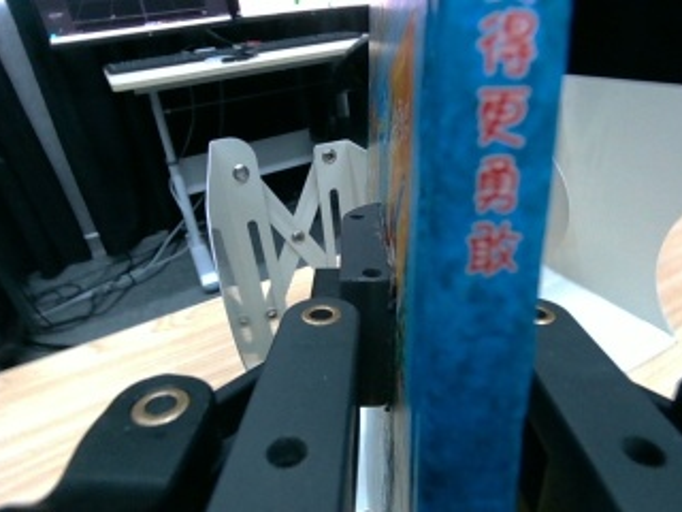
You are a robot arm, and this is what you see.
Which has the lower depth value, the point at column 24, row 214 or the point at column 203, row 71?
the point at column 203, row 71
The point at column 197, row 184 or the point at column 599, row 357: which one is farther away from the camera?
the point at column 197, row 184
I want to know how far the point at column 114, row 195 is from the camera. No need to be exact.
186cm
